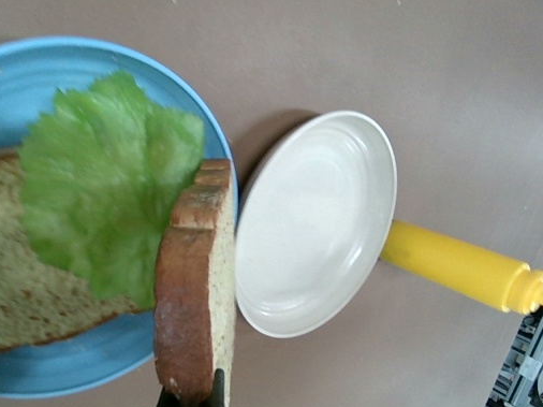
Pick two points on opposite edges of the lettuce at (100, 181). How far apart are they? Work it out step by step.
True size ≈ 7.4 cm
Opposite edges: (70, 271), (135, 81)
Size in the image = √((135 − 70)² + (271 − 81)²) = 201 px
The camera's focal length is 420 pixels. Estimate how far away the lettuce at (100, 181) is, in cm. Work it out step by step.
Distance from the camera = focal length × true size ÷ size in the image = 420 × 7.4 ÷ 201 = 15.5 cm
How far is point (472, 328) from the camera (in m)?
0.80
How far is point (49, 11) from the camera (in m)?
0.20
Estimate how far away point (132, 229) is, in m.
0.14
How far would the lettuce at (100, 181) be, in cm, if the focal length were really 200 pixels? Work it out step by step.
Distance from the camera = focal length × true size ÷ size in the image = 200 × 7.4 ÷ 201 = 7.4 cm
